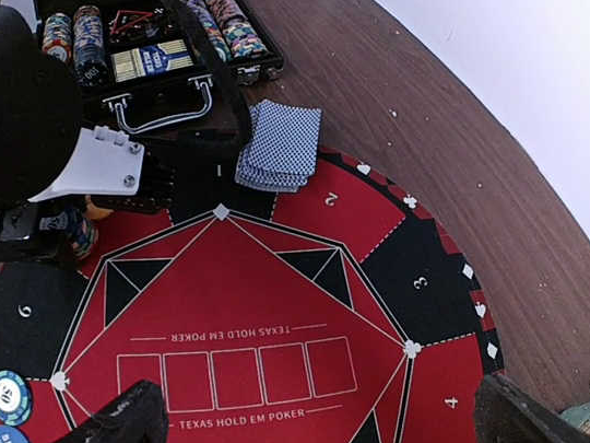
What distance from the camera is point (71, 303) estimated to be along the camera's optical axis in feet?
0.867

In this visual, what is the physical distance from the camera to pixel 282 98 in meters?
0.416

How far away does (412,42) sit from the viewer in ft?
1.778

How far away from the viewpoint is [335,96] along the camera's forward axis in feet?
1.423

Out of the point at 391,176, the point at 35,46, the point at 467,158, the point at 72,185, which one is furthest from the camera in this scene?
the point at 467,158

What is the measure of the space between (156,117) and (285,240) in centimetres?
19.5

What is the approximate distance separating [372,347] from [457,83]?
42.4 cm

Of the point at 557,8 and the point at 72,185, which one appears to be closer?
the point at 72,185

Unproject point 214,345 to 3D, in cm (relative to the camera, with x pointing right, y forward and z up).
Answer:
(-6.3, 27.3, -9.6)

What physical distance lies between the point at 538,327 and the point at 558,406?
9.1cm

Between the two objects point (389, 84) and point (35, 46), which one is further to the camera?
point (389, 84)

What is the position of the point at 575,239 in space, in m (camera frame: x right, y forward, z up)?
(0.374, 0.399, -0.028)

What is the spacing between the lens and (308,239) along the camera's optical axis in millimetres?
331

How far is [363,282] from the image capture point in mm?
320

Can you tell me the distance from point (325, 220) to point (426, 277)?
4.35 inches

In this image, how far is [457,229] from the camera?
0.370 meters

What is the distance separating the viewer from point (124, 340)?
260 mm

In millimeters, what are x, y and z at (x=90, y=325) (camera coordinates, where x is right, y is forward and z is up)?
(-164, 259, -84)

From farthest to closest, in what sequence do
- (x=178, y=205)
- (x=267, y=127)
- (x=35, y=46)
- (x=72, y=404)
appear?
(x=267, y=127)
(x=178, y=205)
(x=72, y=404)
(x=35, y=46)

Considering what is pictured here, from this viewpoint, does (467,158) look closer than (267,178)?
No

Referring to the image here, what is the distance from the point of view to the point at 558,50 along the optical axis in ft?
1.189

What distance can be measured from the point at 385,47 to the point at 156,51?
334 millimetres

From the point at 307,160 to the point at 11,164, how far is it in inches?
10.24
